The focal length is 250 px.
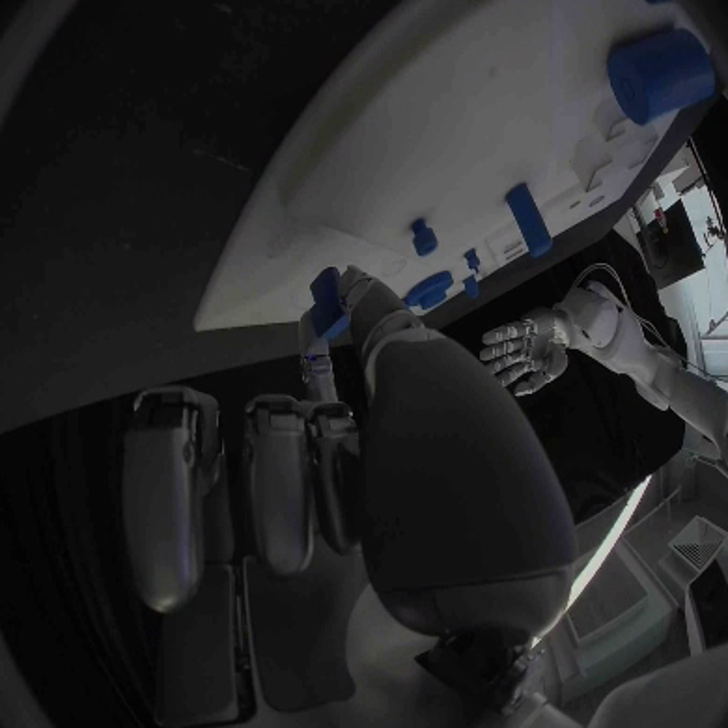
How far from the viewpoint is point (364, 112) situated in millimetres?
63

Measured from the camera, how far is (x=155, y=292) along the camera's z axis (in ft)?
0.360

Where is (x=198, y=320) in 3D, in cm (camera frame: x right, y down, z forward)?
(-11.1, -2.4, 14.8)

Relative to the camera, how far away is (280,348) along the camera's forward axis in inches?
11.64

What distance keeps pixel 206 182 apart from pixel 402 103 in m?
0.076

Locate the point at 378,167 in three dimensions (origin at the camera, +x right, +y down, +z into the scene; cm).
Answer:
(0.5, -6.0, 8.5)

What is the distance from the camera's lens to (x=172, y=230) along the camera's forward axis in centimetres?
8.7

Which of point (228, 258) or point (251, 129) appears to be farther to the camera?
point (228, 258)

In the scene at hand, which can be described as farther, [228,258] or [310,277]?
[310,277]

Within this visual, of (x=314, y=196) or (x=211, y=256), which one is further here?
(x=211, y=256)

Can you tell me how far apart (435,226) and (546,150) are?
78 mm

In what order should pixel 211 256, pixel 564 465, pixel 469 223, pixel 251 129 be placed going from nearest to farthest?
pixel 251 129, pixel 211 256, pixel 469 223, pixel 564 465

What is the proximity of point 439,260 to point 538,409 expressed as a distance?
0.999m

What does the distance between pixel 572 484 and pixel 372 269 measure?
4.416 ft

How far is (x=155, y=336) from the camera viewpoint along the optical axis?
0.142 m

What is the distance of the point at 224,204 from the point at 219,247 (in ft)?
0.081

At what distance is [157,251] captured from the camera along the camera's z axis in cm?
9.0

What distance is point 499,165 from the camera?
0.105m

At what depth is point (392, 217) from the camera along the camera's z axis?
0.394 ft

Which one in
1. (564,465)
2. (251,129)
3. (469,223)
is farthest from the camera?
(564,465)

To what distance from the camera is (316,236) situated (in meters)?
0.133

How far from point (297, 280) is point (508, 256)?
0.933 feet

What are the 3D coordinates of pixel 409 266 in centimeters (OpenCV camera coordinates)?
(4.2, -7.3, 22.4)
